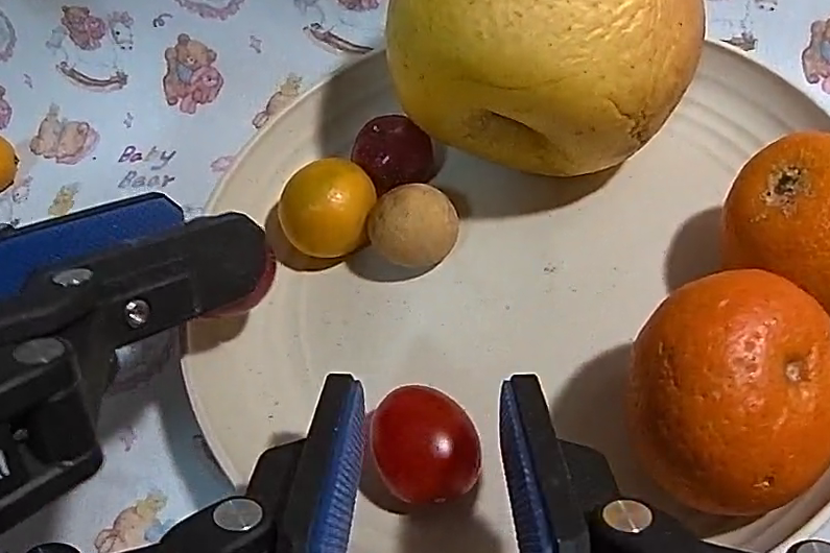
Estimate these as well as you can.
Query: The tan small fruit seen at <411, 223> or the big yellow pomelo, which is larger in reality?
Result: The big yellow pomelo
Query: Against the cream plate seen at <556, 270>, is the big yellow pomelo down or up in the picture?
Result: Up
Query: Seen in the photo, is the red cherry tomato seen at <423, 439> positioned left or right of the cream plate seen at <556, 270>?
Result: Left
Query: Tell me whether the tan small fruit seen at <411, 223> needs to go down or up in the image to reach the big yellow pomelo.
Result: Up
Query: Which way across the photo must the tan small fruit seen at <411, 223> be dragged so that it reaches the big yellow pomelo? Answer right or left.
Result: Right
